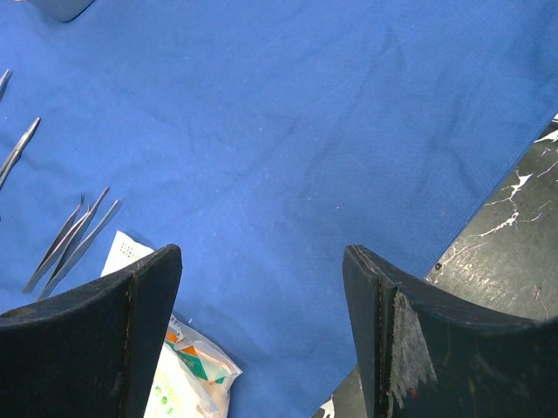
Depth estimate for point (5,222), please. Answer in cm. 36.1 centimetres
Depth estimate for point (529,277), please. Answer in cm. 21.6 centimetres
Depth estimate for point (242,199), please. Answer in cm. 27.7 centimetres
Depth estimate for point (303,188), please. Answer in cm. 26.2 centimetres
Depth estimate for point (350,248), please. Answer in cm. 13.7 centimetres
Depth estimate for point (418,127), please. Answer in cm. 24.0 centimetres
